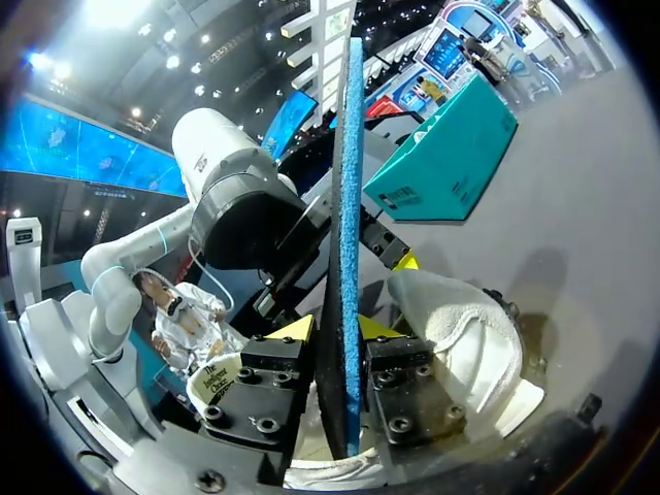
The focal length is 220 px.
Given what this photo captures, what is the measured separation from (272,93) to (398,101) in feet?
12.287

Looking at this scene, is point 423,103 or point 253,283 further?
point 423,103

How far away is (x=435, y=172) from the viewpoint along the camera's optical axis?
0.294 metres

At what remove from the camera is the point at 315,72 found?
5.220 metres

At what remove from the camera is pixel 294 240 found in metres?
0.172

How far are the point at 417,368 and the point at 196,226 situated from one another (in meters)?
0.143

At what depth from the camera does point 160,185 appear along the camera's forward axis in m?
4.308

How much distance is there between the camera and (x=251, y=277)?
7.986 feet

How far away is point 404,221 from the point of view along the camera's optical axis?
1.888 ft

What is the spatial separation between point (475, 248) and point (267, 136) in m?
6.745

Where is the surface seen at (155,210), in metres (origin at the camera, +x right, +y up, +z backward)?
(-5.122, 0.765, -4.664)

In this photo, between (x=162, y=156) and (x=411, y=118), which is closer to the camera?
(x=411, y=118)

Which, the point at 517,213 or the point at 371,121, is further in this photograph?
the point at 371,121

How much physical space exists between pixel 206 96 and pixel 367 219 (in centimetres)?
576.3

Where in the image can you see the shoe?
(454, 331)

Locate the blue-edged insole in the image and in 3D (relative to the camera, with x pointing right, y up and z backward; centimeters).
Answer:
(345, 205), at (0.4, 1.1, -7.7)

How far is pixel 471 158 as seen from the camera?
296mm

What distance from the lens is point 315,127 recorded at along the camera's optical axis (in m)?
5.887

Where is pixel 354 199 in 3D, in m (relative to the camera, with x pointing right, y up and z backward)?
(0.007, 0.014, -0.077)
